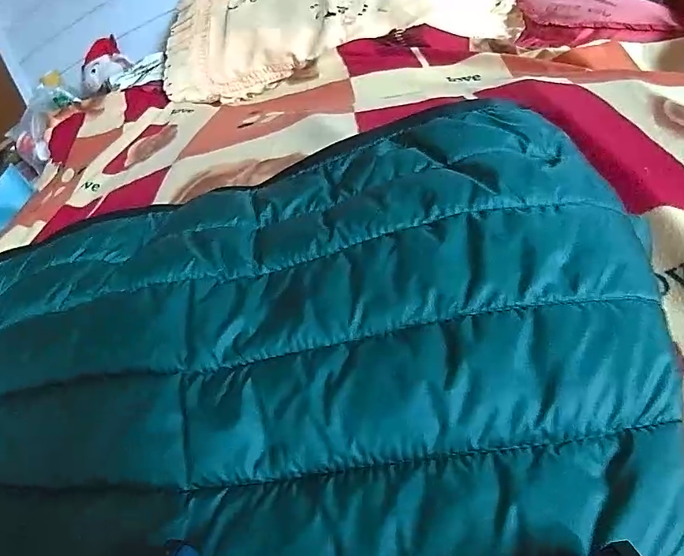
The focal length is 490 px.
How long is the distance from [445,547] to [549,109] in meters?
0.446

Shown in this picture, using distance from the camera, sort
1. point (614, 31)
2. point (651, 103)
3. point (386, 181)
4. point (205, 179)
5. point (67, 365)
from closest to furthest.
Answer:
point (67, 365) < point (386, 181) < point (651, 103) < point (205, 179) < point (614, 31)

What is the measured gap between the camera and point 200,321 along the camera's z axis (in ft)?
0.600

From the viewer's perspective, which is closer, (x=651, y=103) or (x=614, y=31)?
(x=651, y=103)

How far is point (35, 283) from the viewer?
23.8 cm

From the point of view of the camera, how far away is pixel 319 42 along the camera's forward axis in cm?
94.3

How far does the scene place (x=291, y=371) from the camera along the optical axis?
0.158m

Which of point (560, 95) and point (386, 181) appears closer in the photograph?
point (386, 181)

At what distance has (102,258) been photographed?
24.2 centimetres

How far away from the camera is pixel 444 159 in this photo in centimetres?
21.8

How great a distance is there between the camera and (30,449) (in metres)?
0.166

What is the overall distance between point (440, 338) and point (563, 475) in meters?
0.057

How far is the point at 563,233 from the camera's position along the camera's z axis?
6.68 inches

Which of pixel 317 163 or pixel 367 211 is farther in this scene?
pixel 317 163

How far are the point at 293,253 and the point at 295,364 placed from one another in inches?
2.18

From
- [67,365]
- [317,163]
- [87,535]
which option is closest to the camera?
[87,535]

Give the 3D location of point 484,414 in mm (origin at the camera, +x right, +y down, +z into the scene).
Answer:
(42, 39, 133)

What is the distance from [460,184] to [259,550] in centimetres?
15.6

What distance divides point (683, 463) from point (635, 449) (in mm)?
19

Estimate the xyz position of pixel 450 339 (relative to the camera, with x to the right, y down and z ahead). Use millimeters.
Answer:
(34, 19, 150)

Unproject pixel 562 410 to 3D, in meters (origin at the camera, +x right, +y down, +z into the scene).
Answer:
(0.065, 0.037, 0.129)

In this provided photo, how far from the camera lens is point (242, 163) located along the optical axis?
56.0cm

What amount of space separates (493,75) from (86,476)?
2.679 ft
